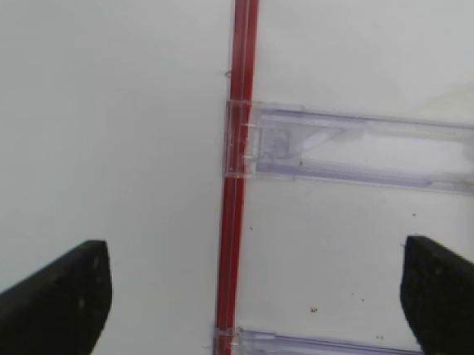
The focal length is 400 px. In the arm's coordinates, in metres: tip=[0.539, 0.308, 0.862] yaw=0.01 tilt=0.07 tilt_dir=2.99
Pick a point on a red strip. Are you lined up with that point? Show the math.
Red strip: pixel (226, 268)
Going straight down, the gripper lands at: (266, 165)
Gap right in the image ~ -0.023 m
Gap up in the image ~ -0.064 m
Image right, in the arm's axes = (cos(yaw), sin(yaw)) = (cos(0.01), sin(0.01)) = (1.000, 0.010)
Image up, in the arm's axes = (-sin(yaw), cos(yaw)) = (-0.010, 1.000)
Move = gap right * image right + gap up * image up = -0.023 * (1.000, 0.010) + (-0.064) * (-0.010, 1.000) = (-0.022, -0.064) m
Goal = tip + move = (0.539, 0.308) + (-0.022, -0.064) = (0.517, 0.244) m
Distance to move = sqrt((-0.022)**2 + (-0.064)**2) = 0.068 m
Lined up (within 0.02 m)? 0.068 >= 0.02, so no
